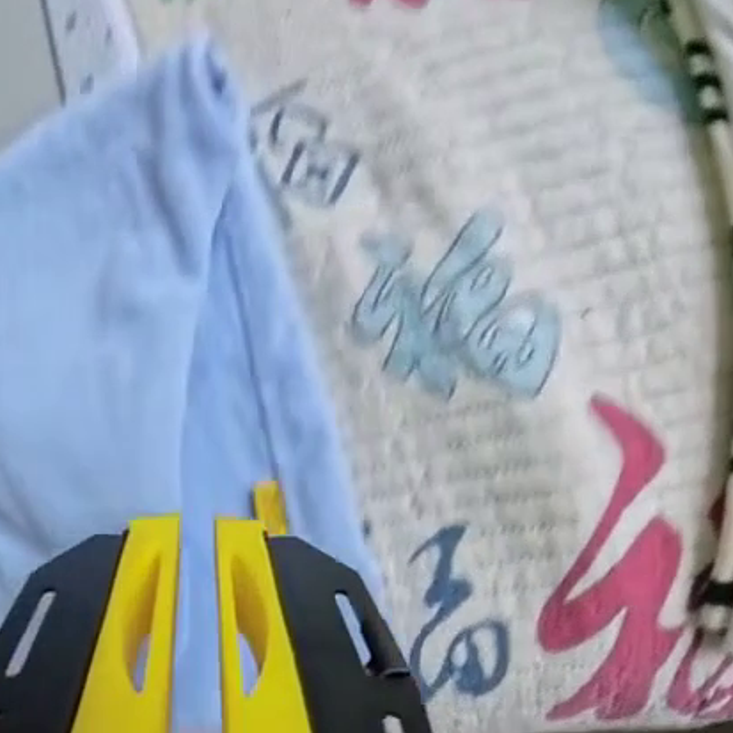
<question>Tell me the distance from the viewpoint to the point at column 31, row 176.
[A] 5.6 in
[B] 11.1 in</question>
<answer>[B]</answer>
<question>camera to the point at column 423, row 501 distance pls
[A] 15.4 in
[B] 5.1 in
[C] 7.4 in
[D] 10.7 in</question>
<answer>[D]</answer>
<question>What depth would a depth sensor at the camera report for the point at column 112, row 118?
[A] 5.8 in
[B] 3.1 in
[C] 10.9 in</question>
<answer>[C]</answer>
<question>the depth at the point at column 94, row 503?
[A] 1.2 in
[B] 5.0 in
[C] 10.2 in
[D] 2.5 in</question>
<answer>[C]</answer>
<question>Where along the depth axis is the point at column 54, row 137, counting from the camera?
[A] 10.9 in
[B] 20.4 in
[C] 5.8 in
[D] 3.1 in</question>
<answer>[A]</answer>
